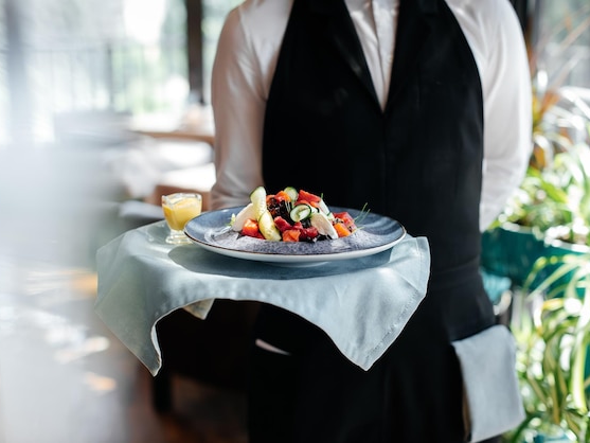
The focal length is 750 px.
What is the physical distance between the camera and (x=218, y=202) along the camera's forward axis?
1.41 metres

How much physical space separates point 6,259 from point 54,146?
4.50ft

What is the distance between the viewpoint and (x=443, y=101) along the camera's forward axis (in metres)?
1.36

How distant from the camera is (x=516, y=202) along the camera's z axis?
241cm

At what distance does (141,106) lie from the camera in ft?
22.5

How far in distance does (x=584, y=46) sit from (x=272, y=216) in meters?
1.98

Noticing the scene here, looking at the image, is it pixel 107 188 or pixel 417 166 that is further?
pixel 107 188

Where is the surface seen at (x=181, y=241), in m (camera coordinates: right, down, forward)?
(-0.16, 0.03, 1.07)

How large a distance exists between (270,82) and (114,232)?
1606mm

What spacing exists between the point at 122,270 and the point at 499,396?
0.84 meters

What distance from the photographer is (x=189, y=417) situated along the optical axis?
2691mm

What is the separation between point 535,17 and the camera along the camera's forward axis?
8.98 ft

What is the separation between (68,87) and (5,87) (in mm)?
1288

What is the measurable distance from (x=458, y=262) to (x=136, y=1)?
5661mm

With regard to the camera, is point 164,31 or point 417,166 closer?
point 417,166

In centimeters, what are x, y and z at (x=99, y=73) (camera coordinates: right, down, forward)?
(-173, -131, 664)

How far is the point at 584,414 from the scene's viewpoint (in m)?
1.98

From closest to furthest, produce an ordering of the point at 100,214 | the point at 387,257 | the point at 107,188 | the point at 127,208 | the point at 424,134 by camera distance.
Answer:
the point at 387,257 < the point at 424,134 < the point at 127,208 < the point at 100,214 < the point at 107,188

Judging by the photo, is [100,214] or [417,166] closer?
[417,166]

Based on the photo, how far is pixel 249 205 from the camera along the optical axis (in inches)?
42.3

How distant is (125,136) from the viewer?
465 cm

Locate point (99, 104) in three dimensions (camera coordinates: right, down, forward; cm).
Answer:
(-174, -104, 665)

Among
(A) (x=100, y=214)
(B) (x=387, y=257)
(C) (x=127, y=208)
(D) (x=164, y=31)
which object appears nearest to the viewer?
(B) (x=387, y=257)
